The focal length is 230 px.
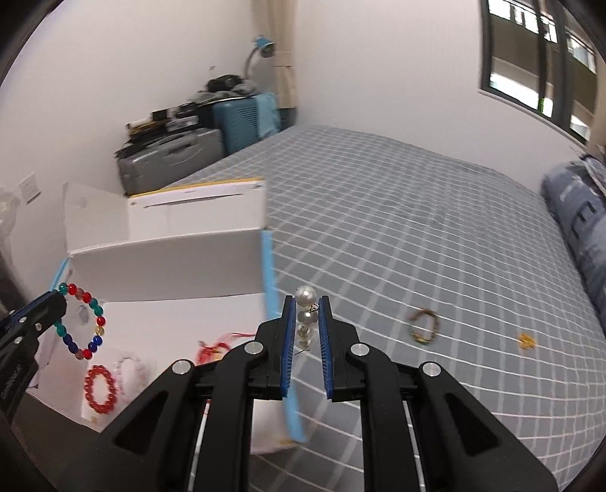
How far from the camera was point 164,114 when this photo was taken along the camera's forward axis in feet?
2.389

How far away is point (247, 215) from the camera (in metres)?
0.487

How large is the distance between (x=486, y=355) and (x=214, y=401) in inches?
15.07

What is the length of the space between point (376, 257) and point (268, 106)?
100.4cm

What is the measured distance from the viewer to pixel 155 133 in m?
0.725

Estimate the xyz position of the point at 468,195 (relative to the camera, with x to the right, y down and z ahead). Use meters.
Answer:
(0.597, -0.193, 0.711)

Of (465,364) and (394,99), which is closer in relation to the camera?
(465,364)

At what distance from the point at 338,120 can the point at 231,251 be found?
1112mm

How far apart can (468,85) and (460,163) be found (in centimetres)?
40.1

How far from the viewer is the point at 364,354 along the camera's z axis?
71 mm

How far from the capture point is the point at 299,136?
1039 millimetres

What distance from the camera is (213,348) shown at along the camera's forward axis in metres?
0.267

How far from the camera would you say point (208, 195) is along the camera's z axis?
46.8cm

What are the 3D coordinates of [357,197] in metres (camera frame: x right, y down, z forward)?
(0.141, -0.143, 0.655)

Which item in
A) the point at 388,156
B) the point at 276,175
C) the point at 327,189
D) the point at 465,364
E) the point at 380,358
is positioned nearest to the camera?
the point at 380,358

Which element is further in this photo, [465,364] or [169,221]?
[169,221]

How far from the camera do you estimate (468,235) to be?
1.725ft
